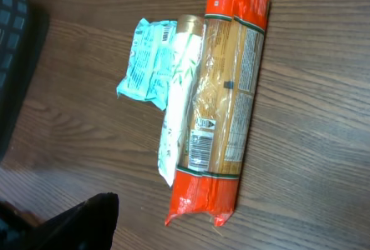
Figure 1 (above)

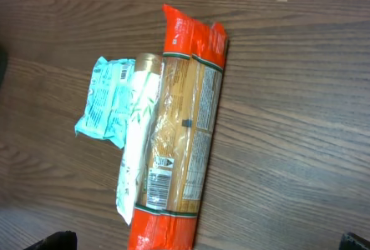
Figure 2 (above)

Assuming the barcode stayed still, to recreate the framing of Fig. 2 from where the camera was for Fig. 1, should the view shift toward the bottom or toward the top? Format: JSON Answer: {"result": "toward the top"}
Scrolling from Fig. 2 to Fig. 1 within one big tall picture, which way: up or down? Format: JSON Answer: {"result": "down"}
